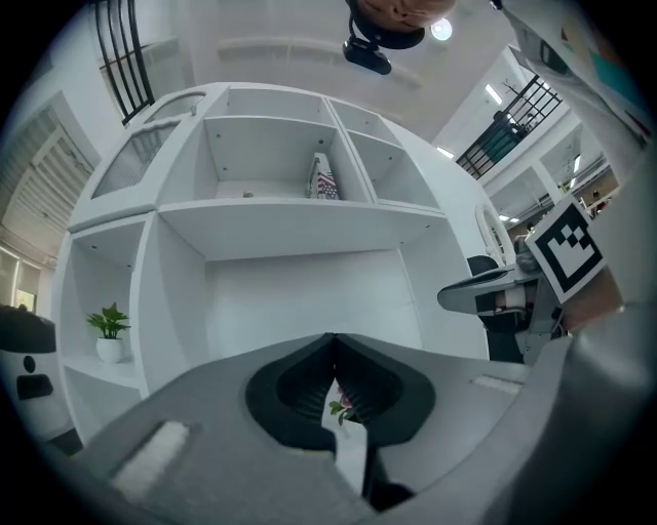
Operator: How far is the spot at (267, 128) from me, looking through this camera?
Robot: around 34.5 centimeters
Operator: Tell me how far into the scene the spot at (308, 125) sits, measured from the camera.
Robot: around 36.5 centimeters
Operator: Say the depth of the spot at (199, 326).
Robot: around 27.3 centimeters
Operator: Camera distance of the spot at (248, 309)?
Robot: around 41.6 centimeters
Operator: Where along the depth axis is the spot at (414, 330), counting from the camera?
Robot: around 52.0 centimeters
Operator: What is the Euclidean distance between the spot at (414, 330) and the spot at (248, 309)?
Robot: around 58.5 centimeters
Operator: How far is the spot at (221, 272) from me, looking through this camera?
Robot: around 42.1 centimeters
